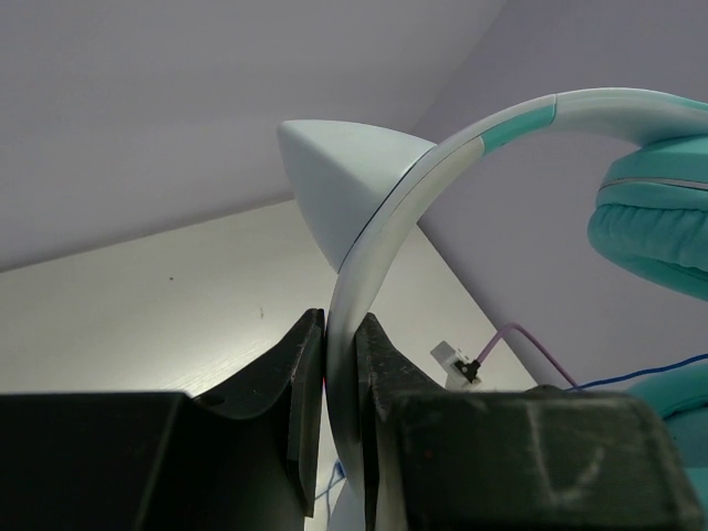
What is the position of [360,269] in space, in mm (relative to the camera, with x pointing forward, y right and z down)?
(123, 1, -1)

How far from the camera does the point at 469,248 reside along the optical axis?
942mm

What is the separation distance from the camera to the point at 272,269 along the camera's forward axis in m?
0.743

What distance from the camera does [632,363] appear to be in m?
0.785

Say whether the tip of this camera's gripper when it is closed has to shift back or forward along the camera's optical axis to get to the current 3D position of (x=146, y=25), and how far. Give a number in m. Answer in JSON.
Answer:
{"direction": "forward", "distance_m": 0.258}

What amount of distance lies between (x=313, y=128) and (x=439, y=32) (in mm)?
689

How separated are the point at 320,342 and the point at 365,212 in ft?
0.131

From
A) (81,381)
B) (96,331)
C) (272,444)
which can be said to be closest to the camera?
(272,444)

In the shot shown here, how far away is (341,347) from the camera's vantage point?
12.4 cm

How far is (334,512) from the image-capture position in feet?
1.888

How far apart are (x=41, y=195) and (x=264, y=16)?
0.328m

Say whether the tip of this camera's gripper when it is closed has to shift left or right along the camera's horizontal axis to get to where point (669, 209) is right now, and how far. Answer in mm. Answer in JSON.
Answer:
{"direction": "right", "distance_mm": 96}

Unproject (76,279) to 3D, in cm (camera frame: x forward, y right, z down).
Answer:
(58.5, -38.3, 1.0)

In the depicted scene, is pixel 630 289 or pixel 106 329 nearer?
pixel 106 329

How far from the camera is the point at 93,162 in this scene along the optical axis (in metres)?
0.504

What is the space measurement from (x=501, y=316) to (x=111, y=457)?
3.190 feet

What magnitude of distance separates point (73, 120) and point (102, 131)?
34 millimetres

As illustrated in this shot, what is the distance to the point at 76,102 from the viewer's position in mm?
429

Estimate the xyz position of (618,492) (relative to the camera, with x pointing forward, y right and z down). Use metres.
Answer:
(0.029, 0.018, 0.015)

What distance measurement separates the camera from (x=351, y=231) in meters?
0.127

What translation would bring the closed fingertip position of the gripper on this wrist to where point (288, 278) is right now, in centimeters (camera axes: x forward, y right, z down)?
(59.9, -11.3, -0.5)

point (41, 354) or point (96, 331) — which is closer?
point (41, 354)

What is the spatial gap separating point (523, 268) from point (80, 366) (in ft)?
2.528

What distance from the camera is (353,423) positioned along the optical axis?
0.402 feet

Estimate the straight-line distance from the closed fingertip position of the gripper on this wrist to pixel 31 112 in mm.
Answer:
435

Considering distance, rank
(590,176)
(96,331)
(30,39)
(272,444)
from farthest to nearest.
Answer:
(590,176)
(96,331)
(30,39)
(272,444)
